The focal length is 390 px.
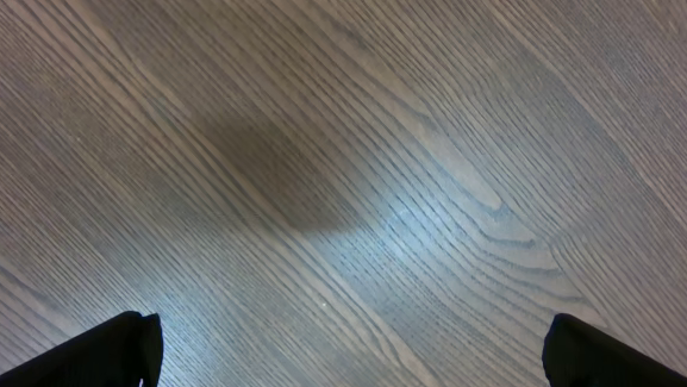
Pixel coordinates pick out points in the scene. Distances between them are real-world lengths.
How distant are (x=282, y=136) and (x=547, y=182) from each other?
0.194 m

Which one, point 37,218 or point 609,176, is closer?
point 37,218

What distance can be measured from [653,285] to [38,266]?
454 millimetres

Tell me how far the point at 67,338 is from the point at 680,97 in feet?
1.573

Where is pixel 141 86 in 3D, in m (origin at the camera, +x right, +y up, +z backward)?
(-0.136, 0.072, -0.258)

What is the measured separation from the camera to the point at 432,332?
0.947 ft

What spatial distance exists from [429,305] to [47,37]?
1.053 feet

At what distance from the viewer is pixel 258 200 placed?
27.1 centimetres

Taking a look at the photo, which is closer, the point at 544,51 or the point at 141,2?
the point at 141,2

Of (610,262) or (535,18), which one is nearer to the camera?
(535,18)

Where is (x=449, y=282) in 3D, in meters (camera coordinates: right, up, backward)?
(0.078, -0.066, -0.286)

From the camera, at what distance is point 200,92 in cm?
26.1

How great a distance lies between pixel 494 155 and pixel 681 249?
16.7 centimetres

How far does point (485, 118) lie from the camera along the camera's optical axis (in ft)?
0.906

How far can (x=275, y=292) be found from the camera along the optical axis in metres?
0.278

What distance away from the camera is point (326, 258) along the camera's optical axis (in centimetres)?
27.8

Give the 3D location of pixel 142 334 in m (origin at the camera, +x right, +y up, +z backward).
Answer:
(-0.050, -0.035, -0.094)

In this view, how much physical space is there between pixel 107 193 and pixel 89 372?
0.723ft

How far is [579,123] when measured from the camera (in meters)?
0.281

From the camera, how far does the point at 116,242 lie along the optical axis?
26.7 cm

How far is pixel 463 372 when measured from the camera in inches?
11.55
